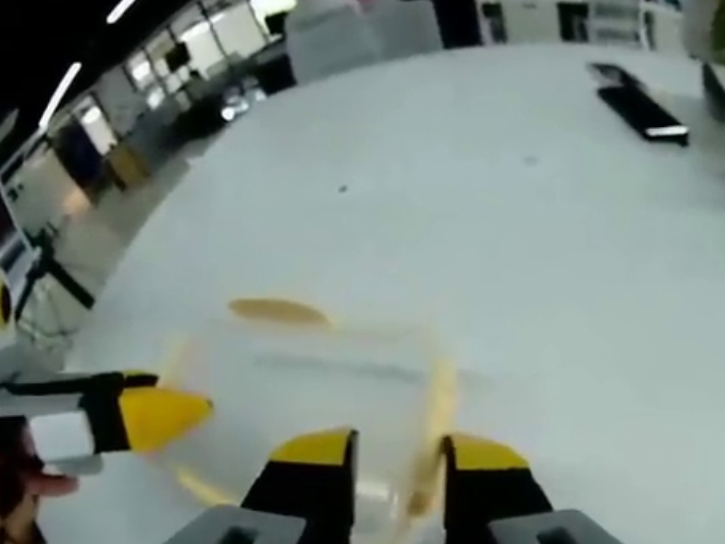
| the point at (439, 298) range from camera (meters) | 0.24 |
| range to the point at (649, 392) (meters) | 0.14 |
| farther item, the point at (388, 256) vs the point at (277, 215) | point at (277, 215) |
